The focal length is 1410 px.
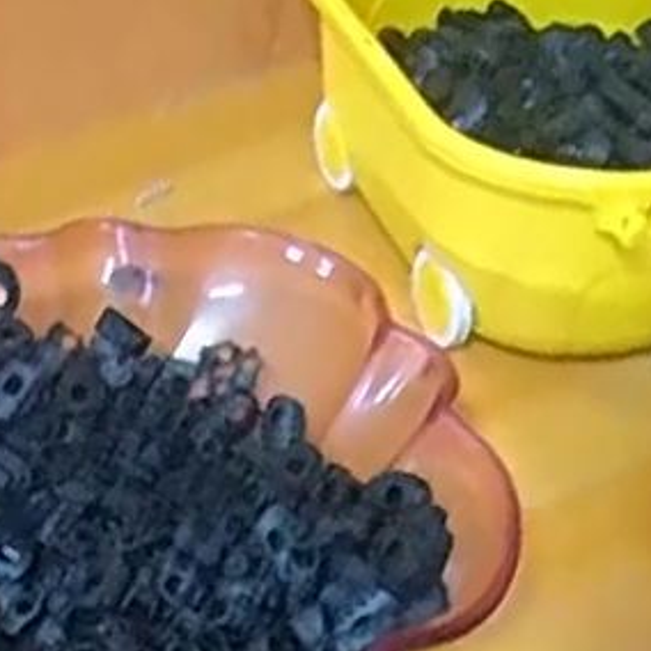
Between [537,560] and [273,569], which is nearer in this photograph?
[273,569]

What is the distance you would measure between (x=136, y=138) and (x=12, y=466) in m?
0.288

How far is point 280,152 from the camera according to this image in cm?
69.3

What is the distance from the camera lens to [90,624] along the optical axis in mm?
421

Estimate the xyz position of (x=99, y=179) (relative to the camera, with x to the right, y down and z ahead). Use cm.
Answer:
(-11.5, -7.4, 71.6)

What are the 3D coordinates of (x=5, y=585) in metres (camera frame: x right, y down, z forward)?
(-0.103, 0.084, 0.445)

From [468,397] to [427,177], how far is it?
0.294 ft

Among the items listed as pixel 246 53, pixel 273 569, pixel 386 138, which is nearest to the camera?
pixel 273 569

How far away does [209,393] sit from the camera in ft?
1.727

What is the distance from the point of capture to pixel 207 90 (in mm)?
800

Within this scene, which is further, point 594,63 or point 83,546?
point 594,63

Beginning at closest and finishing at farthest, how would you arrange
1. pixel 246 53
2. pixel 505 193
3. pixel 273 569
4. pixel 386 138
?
pixel 273 569, pixel 505 193, pixel 386 138, pixel 246 53

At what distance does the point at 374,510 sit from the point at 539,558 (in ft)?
0.272

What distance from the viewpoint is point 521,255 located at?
1.706 ft

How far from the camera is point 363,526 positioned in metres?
0.448

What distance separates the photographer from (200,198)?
65.9 cm

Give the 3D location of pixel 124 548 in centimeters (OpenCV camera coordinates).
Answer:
(-6.4, 7.1, 44.2)

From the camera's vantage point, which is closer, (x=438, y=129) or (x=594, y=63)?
(x=438, y=129)

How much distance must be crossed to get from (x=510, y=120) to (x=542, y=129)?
0.043 feet

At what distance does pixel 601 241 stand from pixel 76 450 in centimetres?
19.9

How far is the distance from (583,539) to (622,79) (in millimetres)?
188

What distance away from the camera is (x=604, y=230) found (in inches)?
19.52

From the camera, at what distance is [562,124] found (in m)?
0.555
